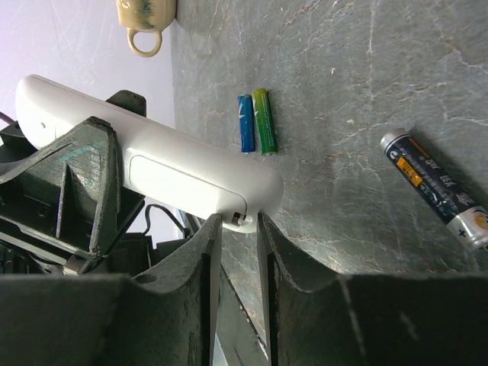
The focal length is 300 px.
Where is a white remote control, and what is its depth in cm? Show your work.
Position in the image: (202, 179)
Edges: (16, 104), (276, 210)
Apparent size = sqrt((276 - 16)^2 + (210 - 104)^2) = 281 px
Physical size: about 13.8 cm
Distance = focal length * physical size / apparent size = 300 * 13.8 / 281 = 14.7 cm
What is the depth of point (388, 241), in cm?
11.3
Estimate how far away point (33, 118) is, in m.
0.14
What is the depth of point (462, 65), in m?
0.08
